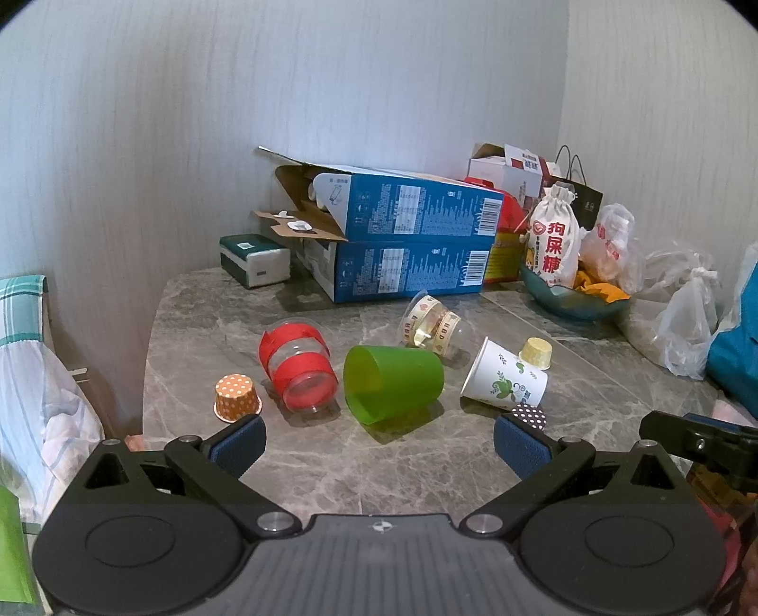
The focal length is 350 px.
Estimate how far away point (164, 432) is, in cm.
27.1
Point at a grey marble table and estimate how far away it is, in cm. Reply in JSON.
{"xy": [332, 465], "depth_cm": 27.4}
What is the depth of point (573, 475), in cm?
7.4
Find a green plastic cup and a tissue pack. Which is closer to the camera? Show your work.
Green plastic cup: at (393, 382), depth: about 29.4 cm
Tissue pack: at (256, 260), depth: about 53.9 cm
Compare the depths: 29.4 < 53.9
Closer to the camera: green plastic cup
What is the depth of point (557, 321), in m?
0.582
